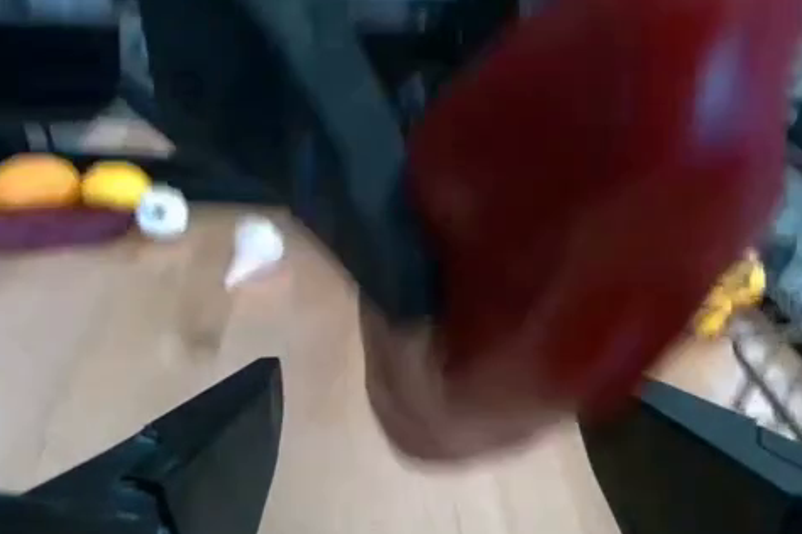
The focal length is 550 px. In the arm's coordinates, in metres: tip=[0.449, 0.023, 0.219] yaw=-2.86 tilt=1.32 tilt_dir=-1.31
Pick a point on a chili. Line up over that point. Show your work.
Chili: pixel (593, 244)
Spot straight below the gripper: below the picture
Error right in the picture ≈ 0.011 m
Error up in the picture ≈ -0.024 m (as if seen from straight overhead; perspective puts the point's pixel above the landing spot)
Picture right, in the arm's axes = (cos(yaw), sin(yaw)) = (cos(-2.86), sin(-2.86)) = (-0.961, -0.278)
Picture up, in the arm's axes = (-sin(yaw), cos(yaw)) = (0.278, -0.961)
Move = error right * picture right + error up * picture up = 0.011 * (-0.961, -0.278) + (-0.024) * (0.278, -0.961) = (-0.017, 0.020) m
New position = tip + move = (0.449, 0.023) + (-0.017, 0.020) = (0.432, 0.043) m
Length of the move = sqrt((-0.017)^2 + 0.020^2) = 0.026 m
Lined up before moving (within 0.02 m)? 0.026 >= 0.02, so no
